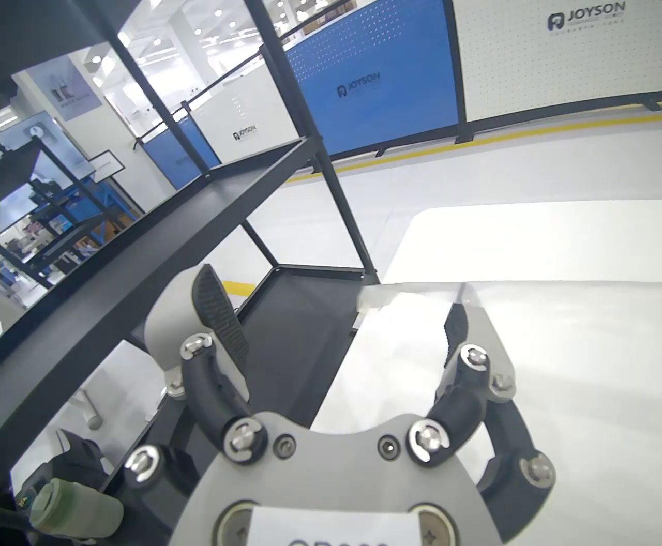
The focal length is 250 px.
Compared with the surface at (541, 443), is the surface at (550, 188) farther from the camera? Reply YES or NO.

YES

How far away from the viewer does the surface at (254, 420) sit?

6.1 cm

Report the depth value at the surface at (441, 269).

29.7 cm

If you stretched a string from the surface at (254, 420) straight to the surface at (441, 269), how long would it be?

28.0 cm

which is nearer, the surface at (554, 186) or the surface at (455, 332)

The surface at (455, 332)

How far off is the surface at (541, 443) from the surface at (550, 188)?

150.9 cm

How distant is the surface at (455, 332) from the surface at (554, 186)?

158.4 cm

